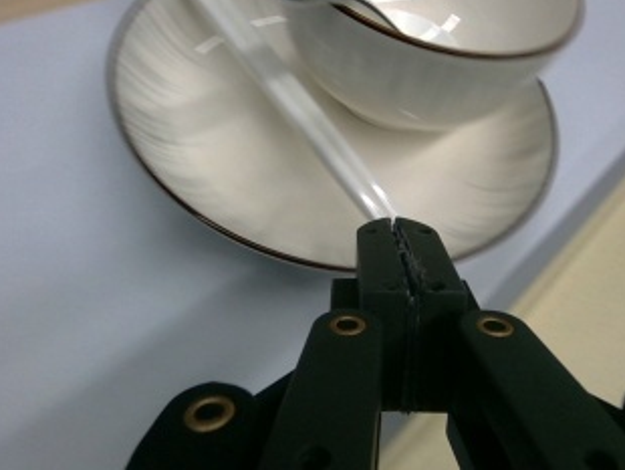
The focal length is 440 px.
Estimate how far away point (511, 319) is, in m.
0.073
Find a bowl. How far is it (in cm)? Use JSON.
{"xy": [424, 77], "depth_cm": 13.8}
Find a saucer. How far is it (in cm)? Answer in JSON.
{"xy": [216, 146], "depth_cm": 17.7}
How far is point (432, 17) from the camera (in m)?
0.203
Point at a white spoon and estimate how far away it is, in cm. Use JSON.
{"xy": [285, 91], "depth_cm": 18.9}
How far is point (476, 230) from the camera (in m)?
0.164
